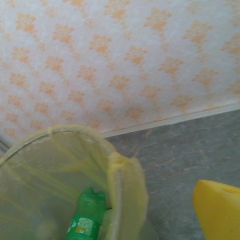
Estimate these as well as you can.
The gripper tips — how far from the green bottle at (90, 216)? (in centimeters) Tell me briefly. The green bottle at (90, 216) is located 32.6 centimeters from the end effector's fingertips.
